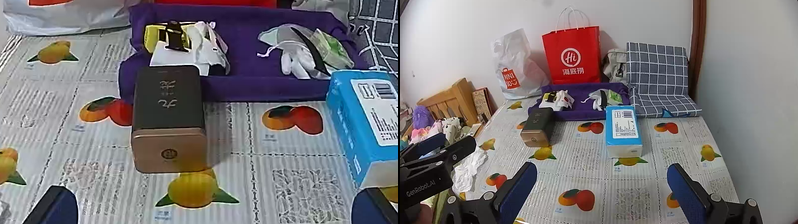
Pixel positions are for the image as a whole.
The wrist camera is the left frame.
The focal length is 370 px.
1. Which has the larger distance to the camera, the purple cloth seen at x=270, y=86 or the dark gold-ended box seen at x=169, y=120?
the purple cloth
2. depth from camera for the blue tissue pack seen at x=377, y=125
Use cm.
40.7 cm
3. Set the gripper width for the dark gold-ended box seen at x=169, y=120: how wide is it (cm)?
7.8 cm
